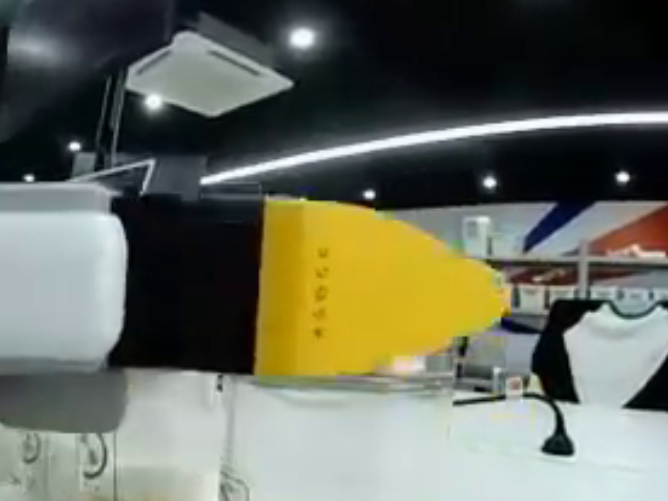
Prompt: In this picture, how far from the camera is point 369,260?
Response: approximately 7.8 cm

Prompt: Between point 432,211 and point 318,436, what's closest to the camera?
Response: point 318,436

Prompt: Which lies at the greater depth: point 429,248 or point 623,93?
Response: point 623,93

